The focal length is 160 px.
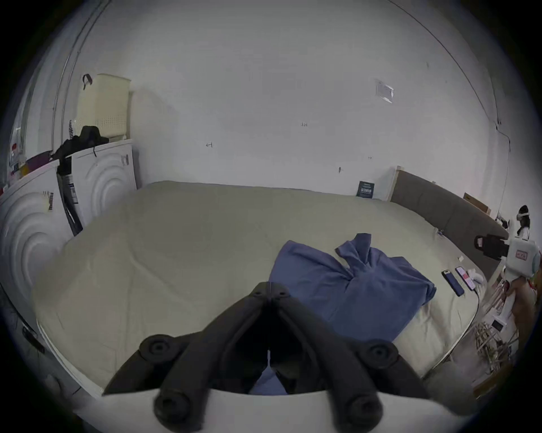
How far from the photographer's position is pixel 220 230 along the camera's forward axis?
548 millimetres

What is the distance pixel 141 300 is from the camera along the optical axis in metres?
0.249

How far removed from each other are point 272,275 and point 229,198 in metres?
0.558

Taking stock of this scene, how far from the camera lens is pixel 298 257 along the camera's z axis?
0.447 metres

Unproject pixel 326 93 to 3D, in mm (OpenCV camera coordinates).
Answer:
(396, -883, 878)

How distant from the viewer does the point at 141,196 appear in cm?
72.4

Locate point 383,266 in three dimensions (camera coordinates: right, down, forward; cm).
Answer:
(36.7, 16.2, 42.7)

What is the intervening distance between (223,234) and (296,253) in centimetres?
24.7

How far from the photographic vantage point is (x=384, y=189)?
4.156 ft

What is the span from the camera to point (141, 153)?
93.4 centimetres

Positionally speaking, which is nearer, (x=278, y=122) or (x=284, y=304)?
(x=284, y=304)

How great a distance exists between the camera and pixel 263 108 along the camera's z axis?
0.912 metres

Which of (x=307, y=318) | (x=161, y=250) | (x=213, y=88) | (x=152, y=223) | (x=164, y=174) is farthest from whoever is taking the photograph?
(x=164, y=174)

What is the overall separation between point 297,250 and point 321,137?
933 millimetres

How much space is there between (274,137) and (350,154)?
0.607 m

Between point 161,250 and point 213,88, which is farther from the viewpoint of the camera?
point 213,88

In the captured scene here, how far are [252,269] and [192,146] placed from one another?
3.294 feet

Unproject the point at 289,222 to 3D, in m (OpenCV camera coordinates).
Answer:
(0.075, 0.023, 0.653)

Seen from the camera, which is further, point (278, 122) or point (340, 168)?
point (340, 168)

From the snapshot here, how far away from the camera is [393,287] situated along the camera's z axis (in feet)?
1.161

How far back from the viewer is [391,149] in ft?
3.594

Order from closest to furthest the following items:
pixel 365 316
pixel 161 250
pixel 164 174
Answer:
pixel 365 316, pixel 161 250, pixel 164 174

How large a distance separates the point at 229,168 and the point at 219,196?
0.341 m
